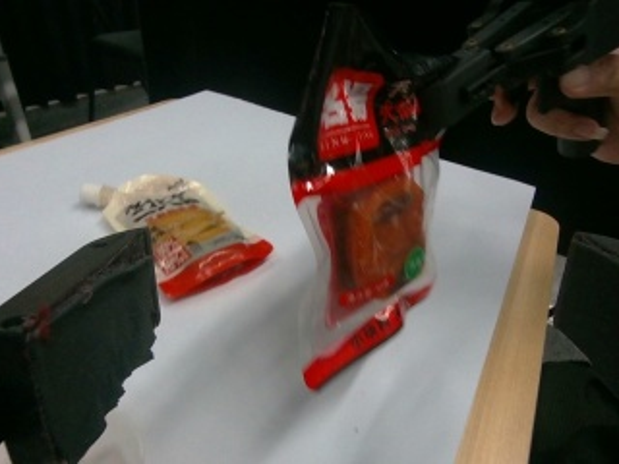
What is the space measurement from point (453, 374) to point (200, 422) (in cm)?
15.6

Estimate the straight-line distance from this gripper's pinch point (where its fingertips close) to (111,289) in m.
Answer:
0.062

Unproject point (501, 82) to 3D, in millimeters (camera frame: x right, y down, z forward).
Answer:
(94, -73, 202)

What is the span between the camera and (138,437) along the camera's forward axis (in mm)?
215

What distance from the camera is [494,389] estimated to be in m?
0.281

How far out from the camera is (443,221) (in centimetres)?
41.6

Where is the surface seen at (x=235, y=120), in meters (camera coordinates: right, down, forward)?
(-0.103, -0.154, 0.586)

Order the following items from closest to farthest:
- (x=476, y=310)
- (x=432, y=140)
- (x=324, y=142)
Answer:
1. (x=324, y=142)
2. (x=432, y=140)
3. (x=476, y=310)

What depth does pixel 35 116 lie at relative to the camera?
81.89 inches

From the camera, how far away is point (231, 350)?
265 millimetres

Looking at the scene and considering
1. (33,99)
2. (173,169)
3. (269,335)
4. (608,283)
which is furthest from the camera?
(33,99)

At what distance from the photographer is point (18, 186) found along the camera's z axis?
39.9 centimetres

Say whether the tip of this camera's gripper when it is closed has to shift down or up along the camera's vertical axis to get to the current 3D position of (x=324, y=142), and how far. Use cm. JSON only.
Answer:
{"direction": "up", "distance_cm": 4.4}

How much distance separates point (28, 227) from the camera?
1.145 feet

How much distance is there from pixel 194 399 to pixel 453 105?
208 millimetres

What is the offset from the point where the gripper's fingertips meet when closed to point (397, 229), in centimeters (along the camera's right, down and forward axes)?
(3.4, -0.9, 10.7)

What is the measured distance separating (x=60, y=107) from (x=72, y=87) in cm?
12.0

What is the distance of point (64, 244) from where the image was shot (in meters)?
0.336

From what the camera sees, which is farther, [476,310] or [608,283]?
[476,310]

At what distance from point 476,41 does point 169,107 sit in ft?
1.602

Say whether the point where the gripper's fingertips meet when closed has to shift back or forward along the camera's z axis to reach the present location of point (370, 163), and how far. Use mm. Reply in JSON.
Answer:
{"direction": "forward", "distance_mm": 76}

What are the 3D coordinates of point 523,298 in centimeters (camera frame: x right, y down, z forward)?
(18.6, 5.8, 36.1)

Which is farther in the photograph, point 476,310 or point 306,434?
point 476,310

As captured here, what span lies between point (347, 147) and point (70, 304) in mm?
137

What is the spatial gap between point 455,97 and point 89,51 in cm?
254.1

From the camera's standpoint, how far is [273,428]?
22.5cm

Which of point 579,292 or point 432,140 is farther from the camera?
point 432,140
